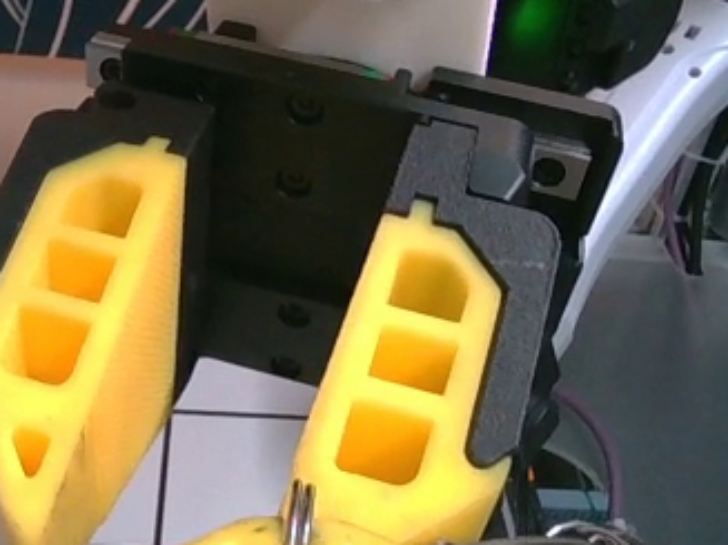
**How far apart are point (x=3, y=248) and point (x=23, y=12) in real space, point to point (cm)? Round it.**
~59 cm

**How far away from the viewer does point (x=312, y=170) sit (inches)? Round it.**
~6 in

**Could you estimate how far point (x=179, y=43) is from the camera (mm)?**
~148 mm

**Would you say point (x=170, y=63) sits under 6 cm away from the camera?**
no

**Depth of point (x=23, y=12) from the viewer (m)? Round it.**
~0.64 m

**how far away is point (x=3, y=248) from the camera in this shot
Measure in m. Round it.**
~0.12 m

